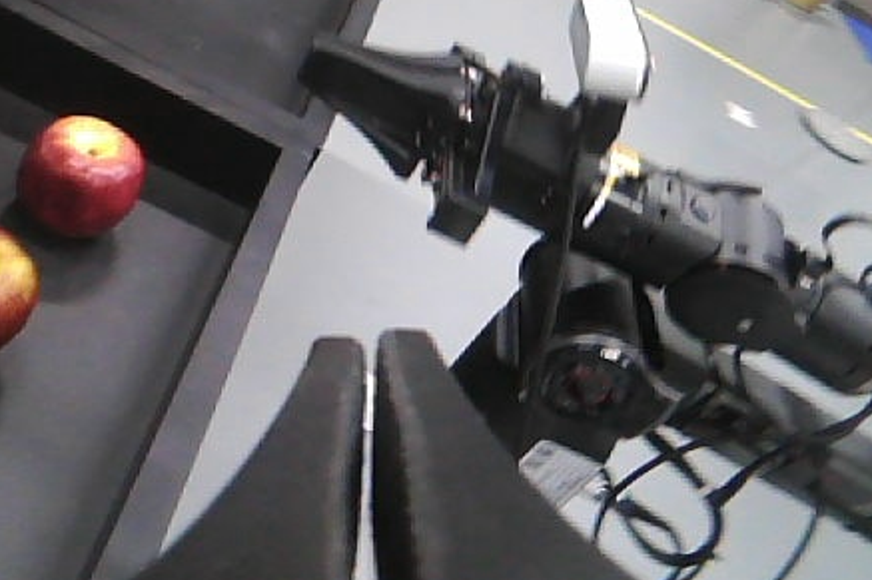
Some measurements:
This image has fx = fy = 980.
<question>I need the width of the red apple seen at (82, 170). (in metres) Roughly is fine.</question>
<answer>I'd estimate 0.08 metres.</answer>
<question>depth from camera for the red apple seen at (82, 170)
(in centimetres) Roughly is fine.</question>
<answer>Depth: 65 centimetres.</answer>
